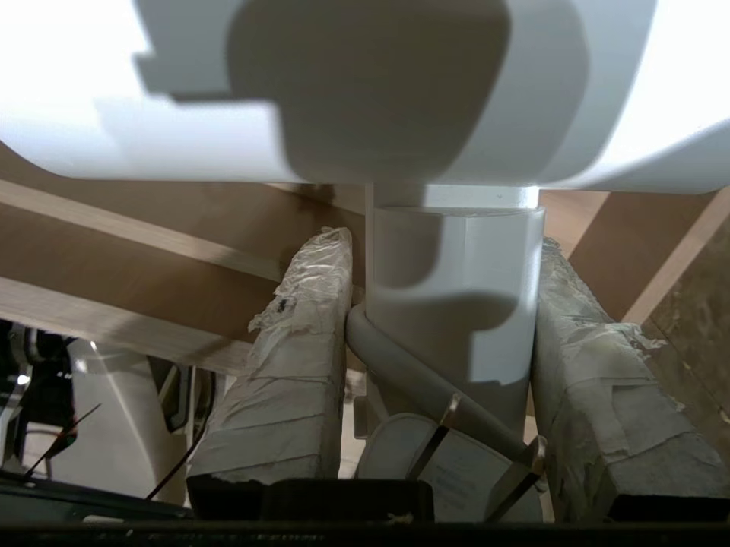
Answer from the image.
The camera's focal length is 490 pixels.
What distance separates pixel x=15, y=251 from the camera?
328mm.
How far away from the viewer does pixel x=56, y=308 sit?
306mm.
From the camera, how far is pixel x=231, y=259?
367mm.
